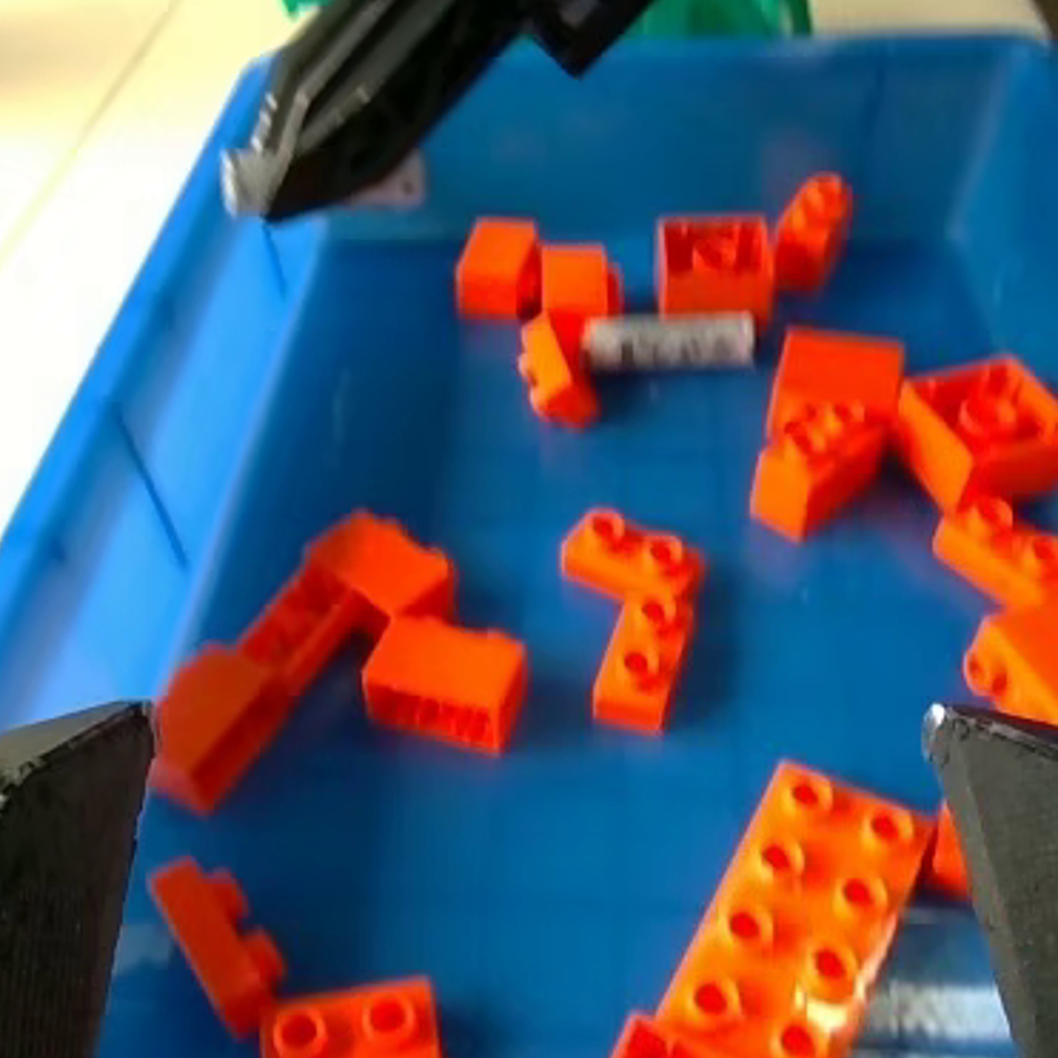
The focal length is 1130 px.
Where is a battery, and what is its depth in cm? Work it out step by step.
Location: (617, 343)
Endpoints: (583, 345), (754, 340)
Span in pixels = √((754 - 583)² + (345 - 340)²) = 171 px
Physical span ≈ 4.3 cm
Depth = focal length × physical span / span in pixels = 1130 × 4.3 / 171 = 28.4 cm
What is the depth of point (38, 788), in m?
0.073
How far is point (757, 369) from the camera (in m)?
0.290
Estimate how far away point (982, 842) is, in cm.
9.1
